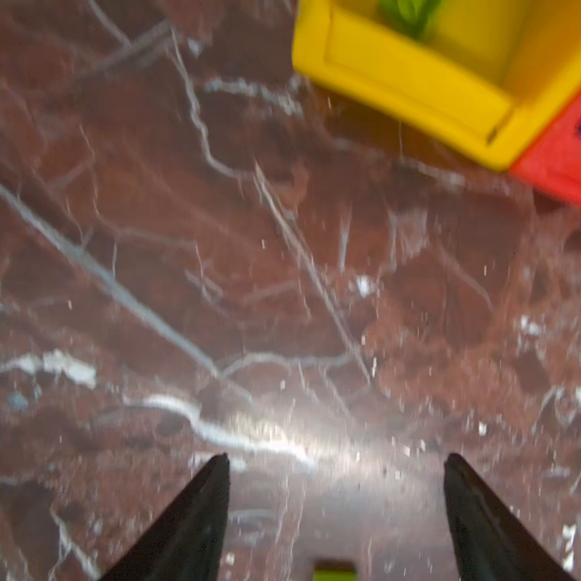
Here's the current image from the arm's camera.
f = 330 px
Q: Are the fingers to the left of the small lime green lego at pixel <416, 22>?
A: Yes.
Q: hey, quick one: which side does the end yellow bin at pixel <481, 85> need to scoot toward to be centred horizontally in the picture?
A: left
